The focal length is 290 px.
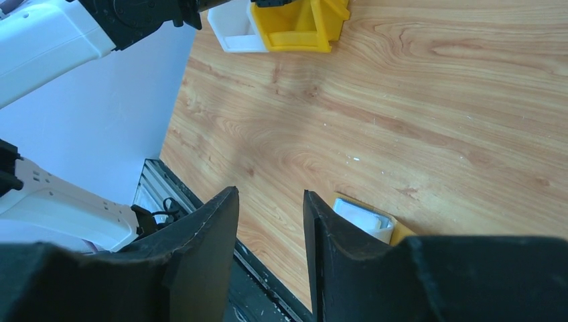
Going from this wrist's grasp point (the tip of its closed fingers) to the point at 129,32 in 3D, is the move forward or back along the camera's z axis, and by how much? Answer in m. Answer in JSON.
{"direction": "forward", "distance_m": 0.118}

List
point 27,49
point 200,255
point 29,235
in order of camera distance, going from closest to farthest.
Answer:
point 200,255 → point 27,49 → point 29,235

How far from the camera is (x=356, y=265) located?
0.044 meters

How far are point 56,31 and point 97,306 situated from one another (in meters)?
0.289

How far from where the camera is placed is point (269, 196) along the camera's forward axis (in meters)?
0.460

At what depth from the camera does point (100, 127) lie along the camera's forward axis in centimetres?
68.4

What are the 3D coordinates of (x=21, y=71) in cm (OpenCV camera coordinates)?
(-22.8, -7.7, 25.0)

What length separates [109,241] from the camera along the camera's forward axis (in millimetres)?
439

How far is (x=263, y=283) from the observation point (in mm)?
455

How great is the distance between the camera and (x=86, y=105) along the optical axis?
2.122 ft

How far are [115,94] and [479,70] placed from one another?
71.0cm

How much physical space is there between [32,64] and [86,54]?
4.2 centimetres

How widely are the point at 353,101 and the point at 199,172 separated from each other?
0.370 metres

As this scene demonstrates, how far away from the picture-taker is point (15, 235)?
655mm

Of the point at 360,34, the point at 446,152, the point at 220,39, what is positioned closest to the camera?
the point at 446,152

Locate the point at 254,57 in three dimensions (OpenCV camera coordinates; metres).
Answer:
(-0.048, -0.186, 0.523)

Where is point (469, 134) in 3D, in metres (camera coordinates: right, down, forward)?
(0.187, -0.025, 0.282)

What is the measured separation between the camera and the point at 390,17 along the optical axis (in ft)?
1.157

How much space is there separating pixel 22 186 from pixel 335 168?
1.197ft

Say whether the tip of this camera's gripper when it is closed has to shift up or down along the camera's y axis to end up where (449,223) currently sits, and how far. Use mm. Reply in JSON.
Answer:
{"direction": "down", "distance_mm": 46}

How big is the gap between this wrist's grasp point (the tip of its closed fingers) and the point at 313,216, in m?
0.048

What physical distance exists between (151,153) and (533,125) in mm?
795

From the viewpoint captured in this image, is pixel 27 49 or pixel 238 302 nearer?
pixel 27 49

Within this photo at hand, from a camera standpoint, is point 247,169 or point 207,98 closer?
point 247,169

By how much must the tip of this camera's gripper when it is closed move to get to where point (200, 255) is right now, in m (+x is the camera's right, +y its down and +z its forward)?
(-0.017, 0.010, -0.066)

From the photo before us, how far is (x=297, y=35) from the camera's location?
15.51 inches
